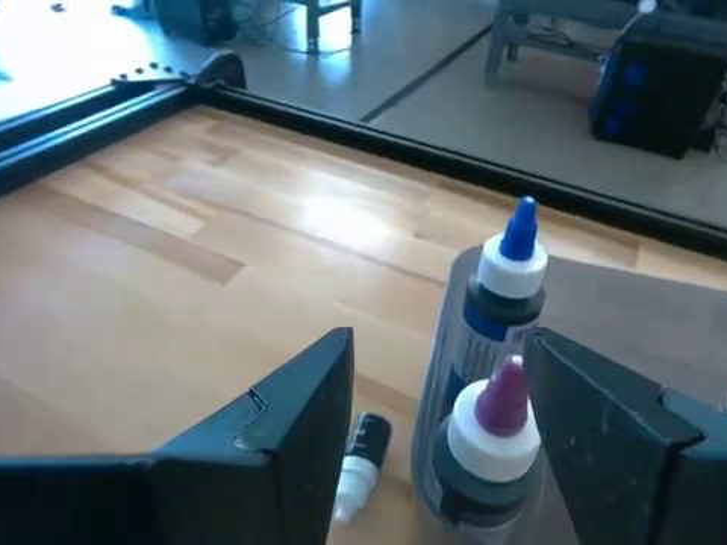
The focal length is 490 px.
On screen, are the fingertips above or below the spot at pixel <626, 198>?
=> below
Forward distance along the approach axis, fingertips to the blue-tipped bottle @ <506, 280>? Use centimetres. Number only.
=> 9.6
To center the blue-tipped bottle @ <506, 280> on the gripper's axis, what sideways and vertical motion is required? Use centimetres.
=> 3.2 right; 2.0 down
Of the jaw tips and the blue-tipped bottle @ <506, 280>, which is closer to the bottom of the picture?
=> the jaw tips
